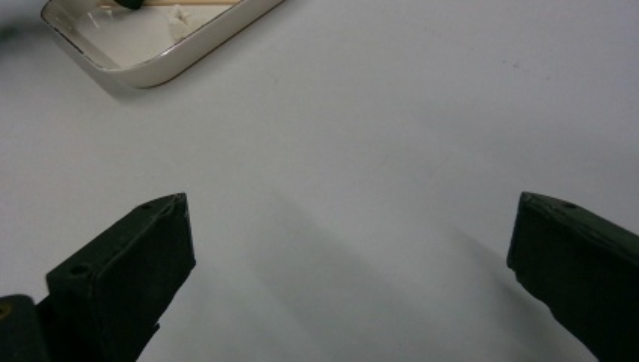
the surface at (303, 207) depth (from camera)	12.8 centimetres
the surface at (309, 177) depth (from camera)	13.6 centimetres
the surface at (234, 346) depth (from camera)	10.4 centimetres
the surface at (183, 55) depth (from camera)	18.3 centimetres
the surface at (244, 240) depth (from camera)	12.4 centimetres
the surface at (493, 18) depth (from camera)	17.4 centimetres
